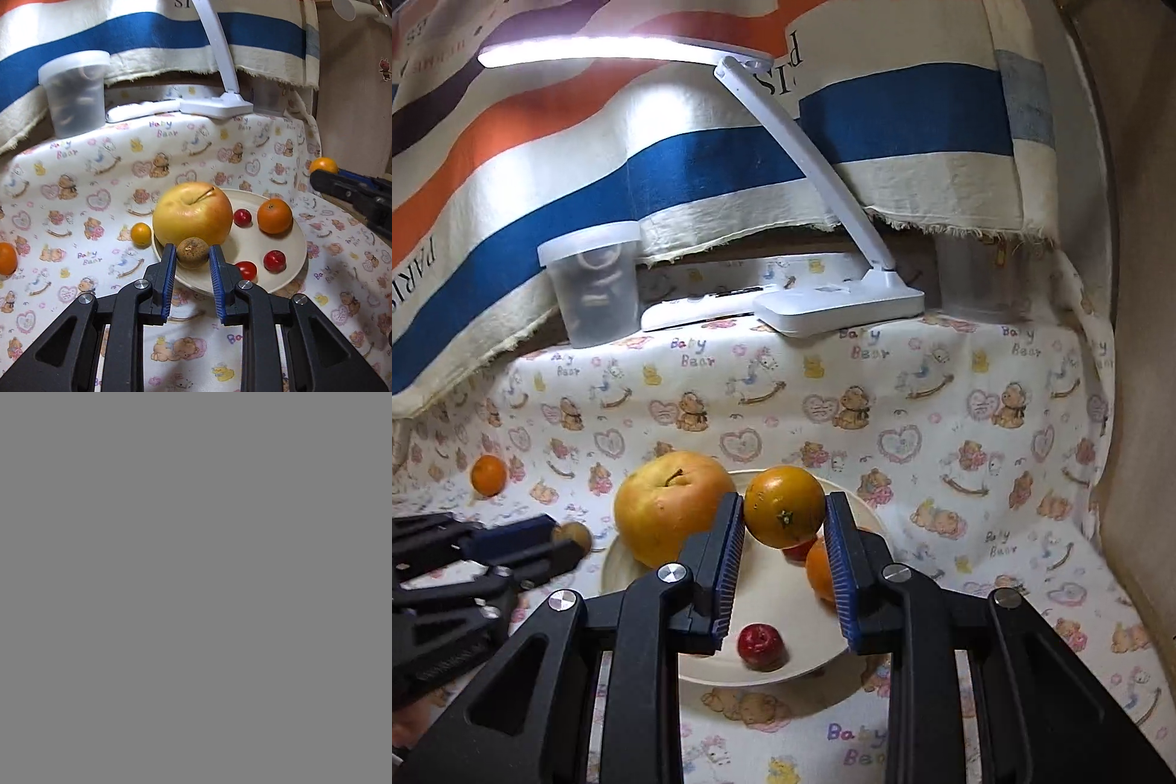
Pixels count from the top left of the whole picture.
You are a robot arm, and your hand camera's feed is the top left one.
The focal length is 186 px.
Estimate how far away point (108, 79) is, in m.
0.208
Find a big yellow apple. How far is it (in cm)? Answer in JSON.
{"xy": [193, 213], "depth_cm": 16.9}
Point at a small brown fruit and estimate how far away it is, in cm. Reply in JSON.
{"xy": [193, 252], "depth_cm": 11.9}
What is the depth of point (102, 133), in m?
0.194
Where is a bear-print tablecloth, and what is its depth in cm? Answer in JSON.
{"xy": [71, 193], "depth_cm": 20.5}
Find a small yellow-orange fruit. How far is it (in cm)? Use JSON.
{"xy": [141, 233], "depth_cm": 22.2}
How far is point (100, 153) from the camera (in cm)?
19.9
